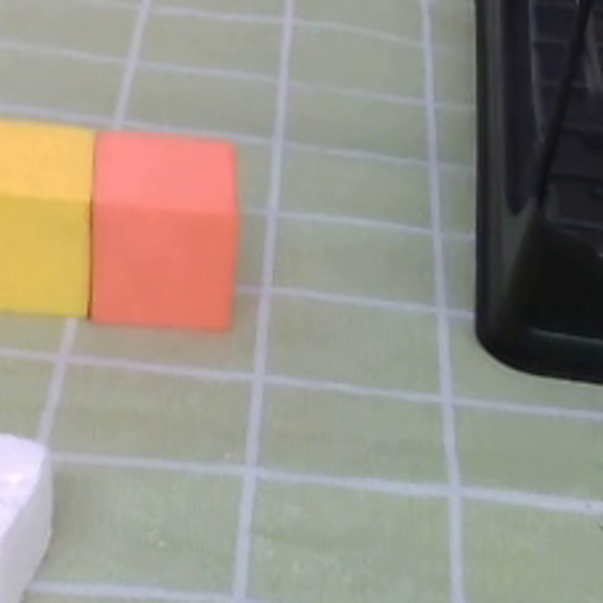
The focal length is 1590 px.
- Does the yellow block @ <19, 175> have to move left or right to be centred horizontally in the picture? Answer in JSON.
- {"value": "right"}
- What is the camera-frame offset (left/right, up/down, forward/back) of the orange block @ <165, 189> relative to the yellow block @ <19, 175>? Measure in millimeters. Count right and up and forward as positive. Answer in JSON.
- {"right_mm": 35, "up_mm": -2, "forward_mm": 5}
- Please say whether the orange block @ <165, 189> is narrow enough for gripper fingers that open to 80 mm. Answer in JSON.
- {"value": true}
